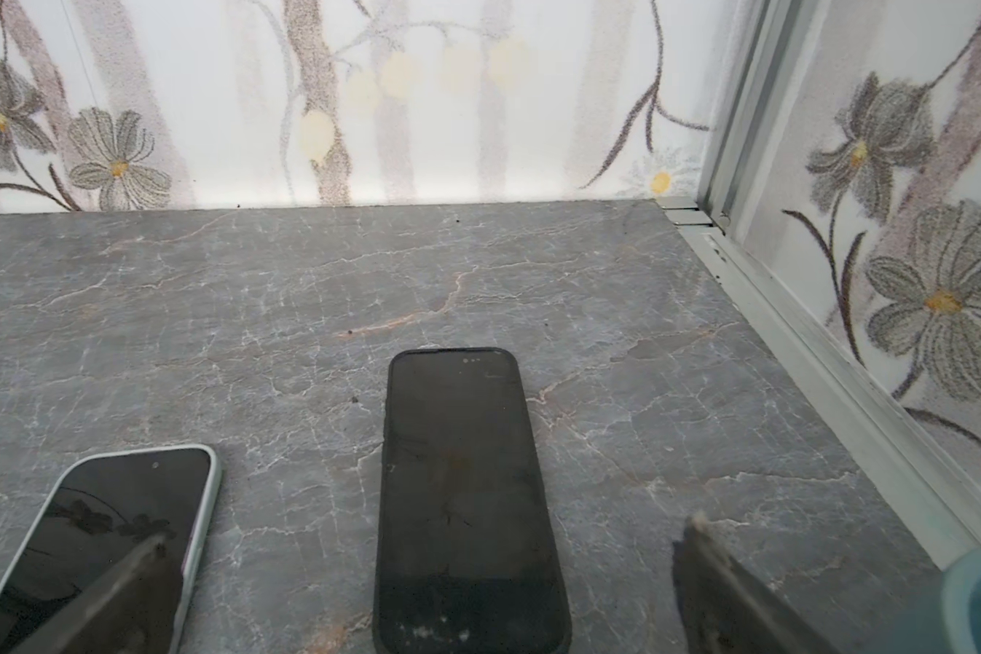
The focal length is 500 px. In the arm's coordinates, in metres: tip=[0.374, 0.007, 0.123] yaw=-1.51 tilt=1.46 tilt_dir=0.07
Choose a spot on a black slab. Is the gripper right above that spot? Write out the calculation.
Black slab: at (468, 514)
Going straight down, the gripper lands: below the picture
Error right in the picture ≈ 0.017 m
Error up in the picture ≈ 0.078 m
Picture right, in the arm's axes = (cos(yaw), sin(yaw)) = (cos(-1.51), sin(-1.51)) = (0.061, -0.998)
Picture up, in the arm's axes = (-sin(yaw), cos(yaw)) = (0.998, 0.061)
Move = error right * picture right + error up * picture up = 0.017 * (0.061, -0.998) + 0.078 * (0.998, 0.061) = (0.079, -0.012) m
Target = tip + move = (0.374, 0.007) + (0.079, -0.012) = (0.453, -0.005) m
Length of the move = sqrt(0.079^2 + (-0.012)^2) = 0.080 m
Lined up (within 0.02 m)? 0.080 >= 0.02, so no
